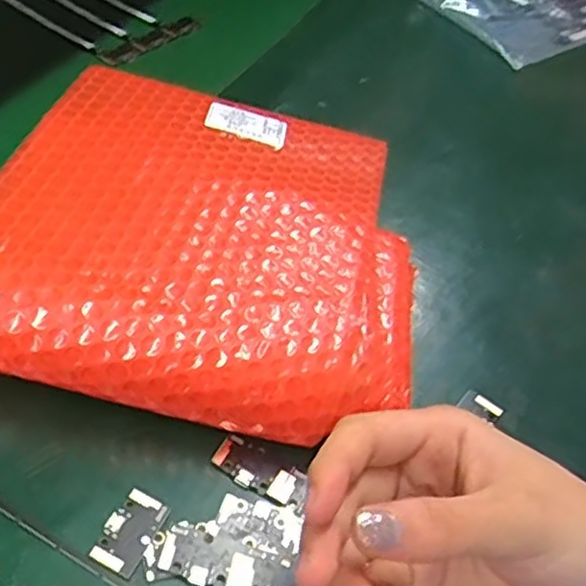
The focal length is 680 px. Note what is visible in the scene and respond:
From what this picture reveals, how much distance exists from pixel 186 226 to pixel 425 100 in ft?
0.964

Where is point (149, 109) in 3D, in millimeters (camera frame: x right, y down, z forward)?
(-90, -114, 421)

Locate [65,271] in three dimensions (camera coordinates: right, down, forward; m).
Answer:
(-0.108, -0.010, 0.315)

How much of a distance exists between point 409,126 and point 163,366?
0.329 meters

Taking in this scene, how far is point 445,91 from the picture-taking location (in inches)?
23.06

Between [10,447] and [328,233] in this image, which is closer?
[10,447]

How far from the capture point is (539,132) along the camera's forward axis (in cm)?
57.2

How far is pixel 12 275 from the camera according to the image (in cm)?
30.3

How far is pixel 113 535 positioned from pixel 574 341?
298 mm

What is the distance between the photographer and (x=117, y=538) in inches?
11.64

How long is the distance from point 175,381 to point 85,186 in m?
0.125

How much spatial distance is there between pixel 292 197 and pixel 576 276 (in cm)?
20.6

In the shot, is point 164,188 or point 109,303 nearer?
point 109,303

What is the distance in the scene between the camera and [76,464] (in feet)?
1.049

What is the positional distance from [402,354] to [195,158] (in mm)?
167

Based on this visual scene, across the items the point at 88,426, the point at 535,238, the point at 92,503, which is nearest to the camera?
the point at 92,503

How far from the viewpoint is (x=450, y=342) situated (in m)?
0.416

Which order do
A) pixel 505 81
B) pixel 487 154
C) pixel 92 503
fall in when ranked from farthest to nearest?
pixel 505 81, pixel 487 154, pixel 92 503

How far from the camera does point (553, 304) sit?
0.450 metres

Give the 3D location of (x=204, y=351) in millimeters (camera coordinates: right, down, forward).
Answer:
(-42, 27, 312)

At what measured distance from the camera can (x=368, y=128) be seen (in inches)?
21.72

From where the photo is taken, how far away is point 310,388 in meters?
0.321

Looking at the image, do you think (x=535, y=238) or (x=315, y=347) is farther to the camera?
(x=535, y=238)
